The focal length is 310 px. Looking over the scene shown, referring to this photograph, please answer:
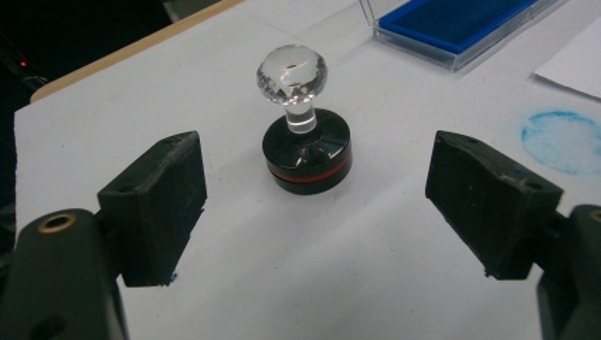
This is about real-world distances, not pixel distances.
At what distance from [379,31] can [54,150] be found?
0.304 metres

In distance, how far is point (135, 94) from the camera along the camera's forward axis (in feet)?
1.000

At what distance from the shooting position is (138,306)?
158 mm

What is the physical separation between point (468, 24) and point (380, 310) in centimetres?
22.7

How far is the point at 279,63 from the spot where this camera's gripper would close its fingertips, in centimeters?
6.0

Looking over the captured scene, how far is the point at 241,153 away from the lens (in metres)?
0.217

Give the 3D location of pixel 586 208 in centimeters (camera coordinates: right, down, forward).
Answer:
(6.5, 0.9, 7.0)

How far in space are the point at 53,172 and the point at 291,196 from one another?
0.206 metres

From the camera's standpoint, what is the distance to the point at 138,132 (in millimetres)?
260

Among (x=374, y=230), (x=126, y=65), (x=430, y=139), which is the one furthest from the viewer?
(x=126, y=65)

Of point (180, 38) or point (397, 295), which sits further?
point (180, 38)

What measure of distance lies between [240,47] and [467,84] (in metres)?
0.222

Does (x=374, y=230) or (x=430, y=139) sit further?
(x=430, y=139)

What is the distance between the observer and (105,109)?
0.971 ft

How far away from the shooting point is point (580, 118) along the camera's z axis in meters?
0.179

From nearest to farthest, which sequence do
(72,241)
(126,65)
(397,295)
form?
1. (72,241)
2. (397,295)
3. (126,65)

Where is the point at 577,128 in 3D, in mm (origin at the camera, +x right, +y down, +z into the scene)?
(159, -24, 176)

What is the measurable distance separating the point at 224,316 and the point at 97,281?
4.18 inches

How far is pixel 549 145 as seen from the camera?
0.172 meters

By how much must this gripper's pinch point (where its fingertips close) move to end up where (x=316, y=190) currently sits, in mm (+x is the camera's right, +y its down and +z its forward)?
(5, 16, 72)

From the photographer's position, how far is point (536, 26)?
0.245 m

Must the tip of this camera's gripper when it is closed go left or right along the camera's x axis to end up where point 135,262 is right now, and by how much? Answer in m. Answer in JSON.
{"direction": "left", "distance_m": 0.045}

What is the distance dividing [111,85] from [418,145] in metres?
0.318

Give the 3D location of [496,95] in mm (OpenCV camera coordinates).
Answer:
(131, -50, 205)

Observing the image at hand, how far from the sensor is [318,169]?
16.9 cm

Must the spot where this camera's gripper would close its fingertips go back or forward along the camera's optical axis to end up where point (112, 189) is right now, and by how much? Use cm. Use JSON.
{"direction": "back", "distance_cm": 3.7}

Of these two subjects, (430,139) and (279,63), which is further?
(430,139)
